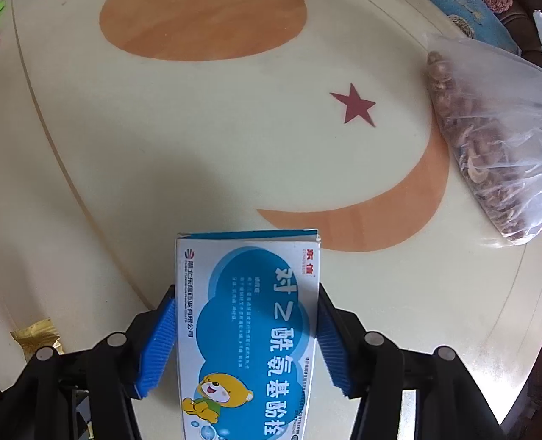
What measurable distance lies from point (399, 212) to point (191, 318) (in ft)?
0.446

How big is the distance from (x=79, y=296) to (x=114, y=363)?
3.00 inches

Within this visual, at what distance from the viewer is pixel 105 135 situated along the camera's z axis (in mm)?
127

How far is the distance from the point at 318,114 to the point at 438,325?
168mm

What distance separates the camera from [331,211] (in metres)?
0.144

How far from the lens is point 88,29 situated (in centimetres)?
13.6

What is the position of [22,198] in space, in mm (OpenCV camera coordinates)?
(-157, -15, 109)

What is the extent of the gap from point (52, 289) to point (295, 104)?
7.32 inches

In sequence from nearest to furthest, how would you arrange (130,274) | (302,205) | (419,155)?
(130,274)
(302,205)
(419,155)

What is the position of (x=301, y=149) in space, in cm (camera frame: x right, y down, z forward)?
(1.8, -4.1, 14.8)

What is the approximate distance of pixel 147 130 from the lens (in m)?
0.132

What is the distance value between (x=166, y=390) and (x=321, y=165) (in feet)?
0.508

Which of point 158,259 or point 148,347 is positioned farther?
point 158,259

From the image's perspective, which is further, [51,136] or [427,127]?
[427,127]

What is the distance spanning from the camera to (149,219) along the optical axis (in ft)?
0.409

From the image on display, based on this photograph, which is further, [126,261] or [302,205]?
[302,205]

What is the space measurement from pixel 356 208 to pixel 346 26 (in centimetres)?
17.3

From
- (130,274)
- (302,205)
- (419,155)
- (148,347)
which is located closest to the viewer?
(148,347)

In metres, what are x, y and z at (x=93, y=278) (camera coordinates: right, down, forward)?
(-0.094, 0.031, 0.113)

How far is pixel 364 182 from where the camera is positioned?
0.499ft

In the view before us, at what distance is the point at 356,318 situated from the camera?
9.2 cm

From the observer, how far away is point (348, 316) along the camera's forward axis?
9.3cm

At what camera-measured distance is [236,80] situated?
0.148 meters
